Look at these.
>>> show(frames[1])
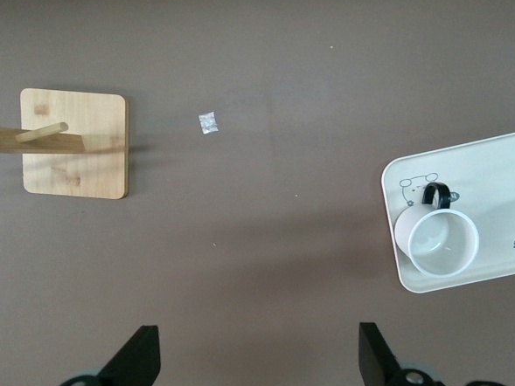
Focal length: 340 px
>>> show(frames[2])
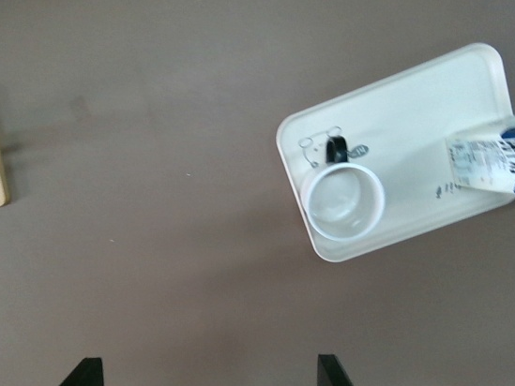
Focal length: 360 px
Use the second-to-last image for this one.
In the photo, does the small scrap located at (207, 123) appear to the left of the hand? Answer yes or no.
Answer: yes
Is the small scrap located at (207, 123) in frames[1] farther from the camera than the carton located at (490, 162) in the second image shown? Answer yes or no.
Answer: yes
